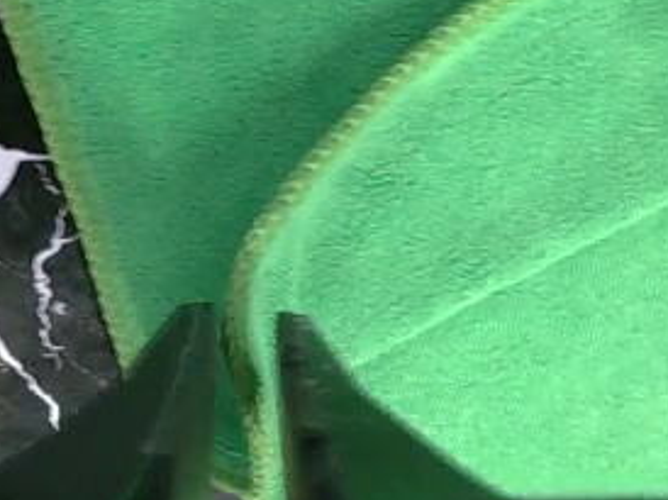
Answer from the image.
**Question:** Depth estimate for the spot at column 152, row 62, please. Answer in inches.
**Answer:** approx. 6.4 inches

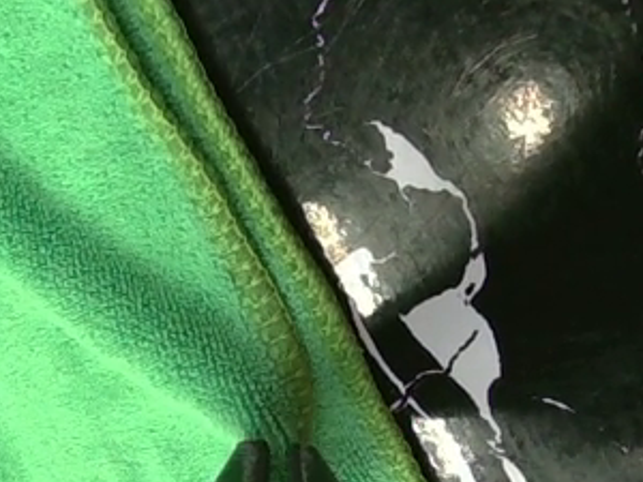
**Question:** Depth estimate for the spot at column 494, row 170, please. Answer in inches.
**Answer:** approx. 4.8 inches

